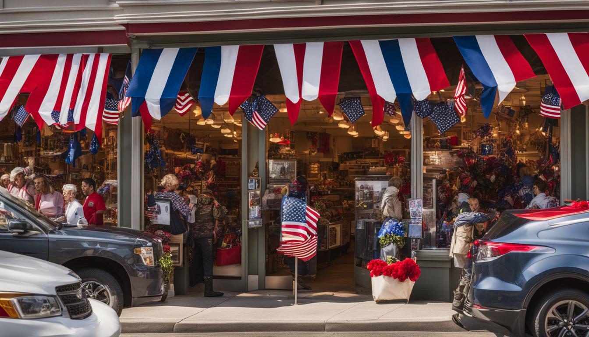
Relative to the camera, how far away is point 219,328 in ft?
31.0

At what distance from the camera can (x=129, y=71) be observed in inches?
473

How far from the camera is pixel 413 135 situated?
11617mm

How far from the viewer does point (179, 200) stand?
11797mm

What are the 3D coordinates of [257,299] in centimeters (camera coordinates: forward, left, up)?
(1145, 62, -217)

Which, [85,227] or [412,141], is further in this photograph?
[412,141]

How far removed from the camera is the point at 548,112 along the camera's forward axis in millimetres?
11023

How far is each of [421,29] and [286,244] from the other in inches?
164

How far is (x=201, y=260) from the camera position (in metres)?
12.3

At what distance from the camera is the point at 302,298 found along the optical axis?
38.0 feet

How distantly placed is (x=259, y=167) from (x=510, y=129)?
15.2 ft

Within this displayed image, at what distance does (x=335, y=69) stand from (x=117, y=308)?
4.95 metres

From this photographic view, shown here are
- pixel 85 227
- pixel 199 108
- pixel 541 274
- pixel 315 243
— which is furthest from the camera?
pixel 199 108

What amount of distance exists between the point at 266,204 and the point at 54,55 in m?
4.63

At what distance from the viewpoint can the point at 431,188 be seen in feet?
38.3

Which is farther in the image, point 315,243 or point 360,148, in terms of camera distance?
point 360,148

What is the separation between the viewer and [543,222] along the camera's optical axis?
7.64 m

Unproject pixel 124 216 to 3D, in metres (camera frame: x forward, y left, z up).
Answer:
(12.11, 2.98, -0.85)

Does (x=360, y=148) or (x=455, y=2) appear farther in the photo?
(x=360, y=148)

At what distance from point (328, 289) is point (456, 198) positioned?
281 cm

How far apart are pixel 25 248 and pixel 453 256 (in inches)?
244

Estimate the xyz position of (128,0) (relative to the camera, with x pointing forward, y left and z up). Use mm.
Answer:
(11688, 2814, 2851)

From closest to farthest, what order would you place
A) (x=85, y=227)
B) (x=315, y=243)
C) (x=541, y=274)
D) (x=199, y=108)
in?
(x=541, y=274), (x=85, y=227), (x=315, y=243), (x=199, y=108)
